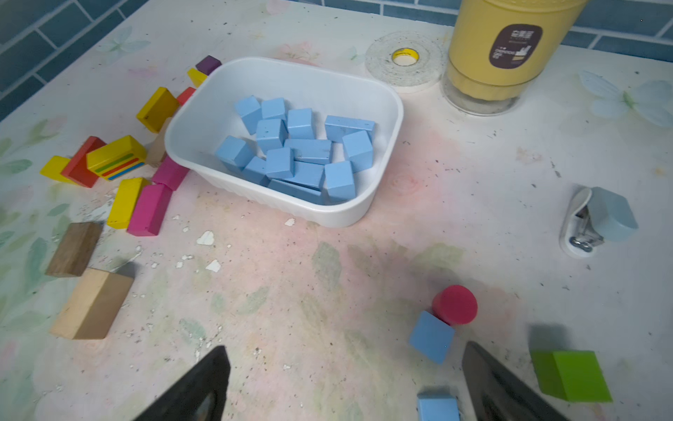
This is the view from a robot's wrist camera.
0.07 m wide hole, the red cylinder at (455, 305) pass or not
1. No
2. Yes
2
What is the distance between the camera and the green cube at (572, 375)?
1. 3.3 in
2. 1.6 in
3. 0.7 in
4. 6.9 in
4
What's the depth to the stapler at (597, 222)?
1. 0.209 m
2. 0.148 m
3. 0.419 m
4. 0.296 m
1
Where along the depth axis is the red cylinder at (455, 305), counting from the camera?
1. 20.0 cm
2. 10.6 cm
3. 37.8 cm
1
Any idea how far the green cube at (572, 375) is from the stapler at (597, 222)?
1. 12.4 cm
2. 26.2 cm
1
